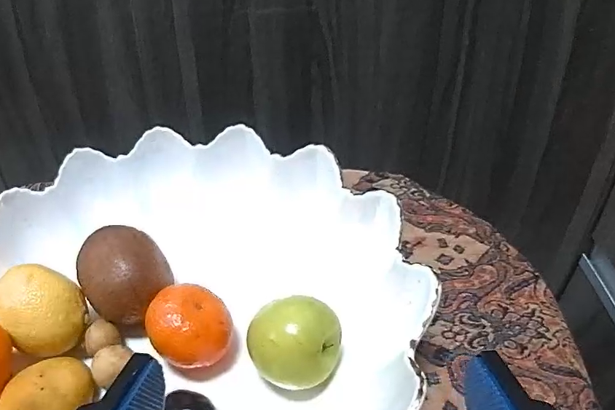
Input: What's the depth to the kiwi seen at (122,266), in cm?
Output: It's about 23.6 centimetres away.
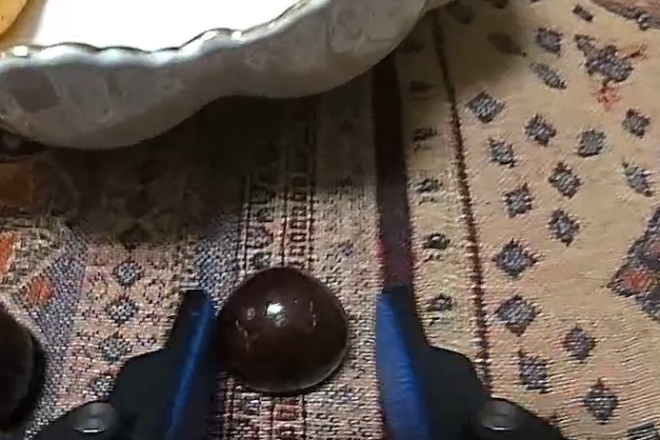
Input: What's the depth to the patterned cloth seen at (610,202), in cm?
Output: It's about 14.3 centimetres away.
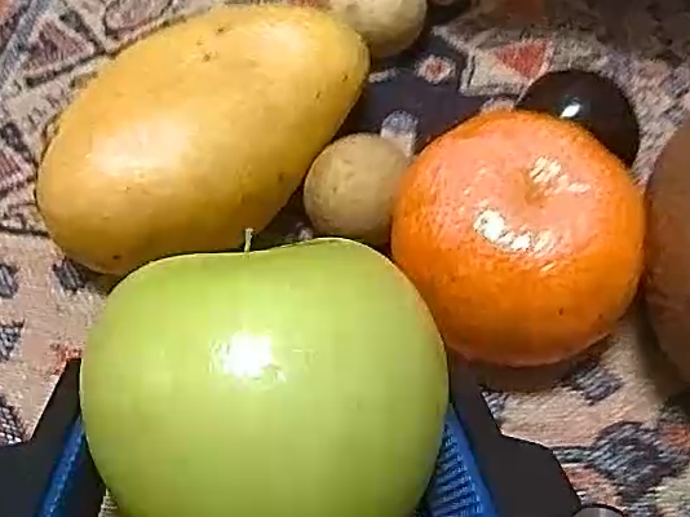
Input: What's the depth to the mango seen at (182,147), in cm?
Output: It's about 14.2 centimetres away.
